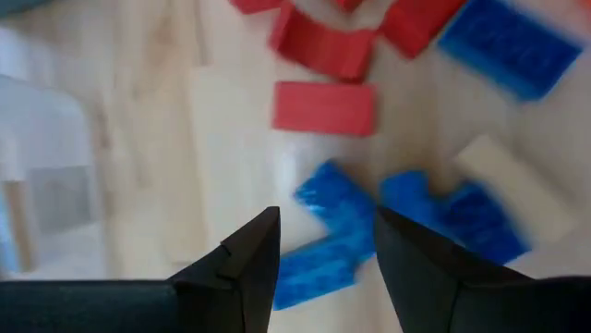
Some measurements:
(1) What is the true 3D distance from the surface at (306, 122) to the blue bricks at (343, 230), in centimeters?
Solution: 7.4 cm
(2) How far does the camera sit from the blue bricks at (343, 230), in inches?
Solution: 7.6 in
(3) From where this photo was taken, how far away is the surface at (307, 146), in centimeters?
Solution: 21.5 cm
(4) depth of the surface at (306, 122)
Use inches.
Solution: 7.2 in
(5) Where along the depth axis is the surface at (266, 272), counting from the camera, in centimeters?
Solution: 8.1 cm
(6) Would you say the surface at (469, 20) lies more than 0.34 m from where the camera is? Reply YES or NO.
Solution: NO
